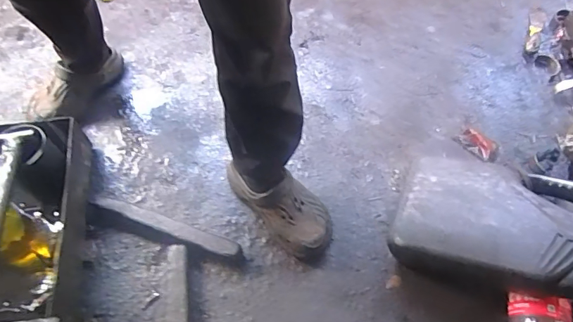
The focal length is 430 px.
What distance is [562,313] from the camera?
0.693m

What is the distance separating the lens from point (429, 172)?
0.797 meters

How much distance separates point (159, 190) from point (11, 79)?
0.526 meters

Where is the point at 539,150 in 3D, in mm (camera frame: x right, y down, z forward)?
(560, -24, 954)

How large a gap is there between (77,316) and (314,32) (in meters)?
0.857

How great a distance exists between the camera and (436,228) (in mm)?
734

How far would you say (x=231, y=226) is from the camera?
876 mm

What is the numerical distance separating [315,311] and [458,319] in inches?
10.38

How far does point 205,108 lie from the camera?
1.029 m

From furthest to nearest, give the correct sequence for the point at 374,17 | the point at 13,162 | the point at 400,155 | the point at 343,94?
the point at 374,17
the point at 343,94
the point at 400,155
the point at 13,162

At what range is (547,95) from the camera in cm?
104.0

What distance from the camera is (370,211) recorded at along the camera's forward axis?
2.931 ft

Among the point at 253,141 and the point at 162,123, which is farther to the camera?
the point at 162,123

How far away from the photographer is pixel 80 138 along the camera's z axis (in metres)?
0.921

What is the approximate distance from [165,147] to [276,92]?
0.417m

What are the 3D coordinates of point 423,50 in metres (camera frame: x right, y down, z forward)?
(0.353, -0.286, 1.111)

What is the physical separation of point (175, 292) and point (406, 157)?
55.1cm

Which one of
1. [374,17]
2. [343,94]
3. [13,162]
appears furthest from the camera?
[374,17]

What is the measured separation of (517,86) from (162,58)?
0.890 metres

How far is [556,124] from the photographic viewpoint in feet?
3.256

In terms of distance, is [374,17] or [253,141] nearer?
[253,141]

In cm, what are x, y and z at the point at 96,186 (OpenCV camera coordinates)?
(-40.4, 5.5, 91.8)

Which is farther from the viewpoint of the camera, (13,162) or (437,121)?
(437,121)
